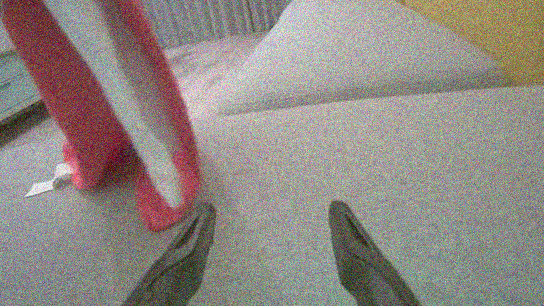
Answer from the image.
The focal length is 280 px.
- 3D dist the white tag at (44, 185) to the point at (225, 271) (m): 0.27
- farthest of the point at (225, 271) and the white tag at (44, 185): white tag at (44, 185)
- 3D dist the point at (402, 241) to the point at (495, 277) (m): 0.05
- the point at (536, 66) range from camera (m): 0.46
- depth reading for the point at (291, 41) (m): 0.79
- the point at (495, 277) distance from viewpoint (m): 0.13
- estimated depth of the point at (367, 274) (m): 0.07
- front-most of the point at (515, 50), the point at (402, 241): point at (402, 241)
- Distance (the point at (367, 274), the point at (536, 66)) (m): 0.58
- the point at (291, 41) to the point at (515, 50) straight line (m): 0.48
